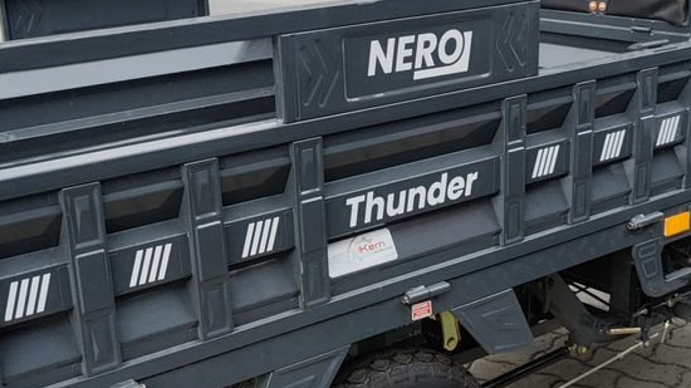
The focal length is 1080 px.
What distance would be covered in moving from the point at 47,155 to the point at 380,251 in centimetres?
93

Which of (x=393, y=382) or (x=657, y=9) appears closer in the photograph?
(x=393, y=382)

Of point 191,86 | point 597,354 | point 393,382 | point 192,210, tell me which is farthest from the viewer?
point 597,354

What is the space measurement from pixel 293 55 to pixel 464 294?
84 centimetres

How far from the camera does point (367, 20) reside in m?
2.46

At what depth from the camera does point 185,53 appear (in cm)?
371

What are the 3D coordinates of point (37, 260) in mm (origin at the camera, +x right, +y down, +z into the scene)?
(-603, 131, 2112)

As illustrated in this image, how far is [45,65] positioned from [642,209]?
184 centimetres

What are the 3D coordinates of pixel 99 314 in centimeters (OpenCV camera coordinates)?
(-50, 25, 218)

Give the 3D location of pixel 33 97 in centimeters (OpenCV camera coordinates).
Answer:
(-91, -28, 319)

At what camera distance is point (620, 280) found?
3380 mm

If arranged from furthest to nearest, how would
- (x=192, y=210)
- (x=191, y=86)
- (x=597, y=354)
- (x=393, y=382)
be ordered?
(x=597, y=354)
(x=191, y=86)
(x=393, y=382)
(x=192, y=210)

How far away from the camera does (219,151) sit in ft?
7.41

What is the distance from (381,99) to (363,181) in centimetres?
20

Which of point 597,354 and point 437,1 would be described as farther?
point 597,354

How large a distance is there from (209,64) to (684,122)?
150 cm

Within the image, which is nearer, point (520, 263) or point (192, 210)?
point (192, 210)

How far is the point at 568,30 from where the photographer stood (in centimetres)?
383

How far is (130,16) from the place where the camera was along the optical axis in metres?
3.73

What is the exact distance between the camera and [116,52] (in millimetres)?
2146

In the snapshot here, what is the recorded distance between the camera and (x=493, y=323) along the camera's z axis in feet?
9.53

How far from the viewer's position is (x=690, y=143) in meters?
3.28

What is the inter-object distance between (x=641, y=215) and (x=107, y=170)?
5.63 ft
